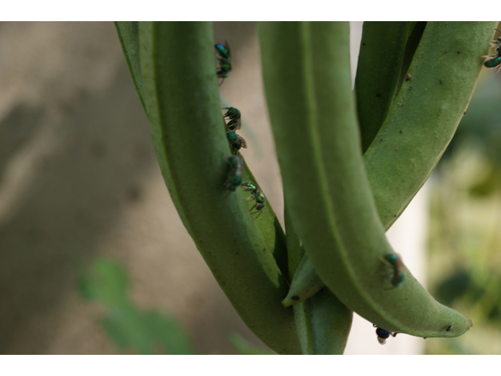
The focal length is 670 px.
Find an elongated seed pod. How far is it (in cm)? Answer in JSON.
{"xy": [205, 175], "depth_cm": 16.3}
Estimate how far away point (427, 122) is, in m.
0.174
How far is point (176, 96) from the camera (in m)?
0.157
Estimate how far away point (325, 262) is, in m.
0.153
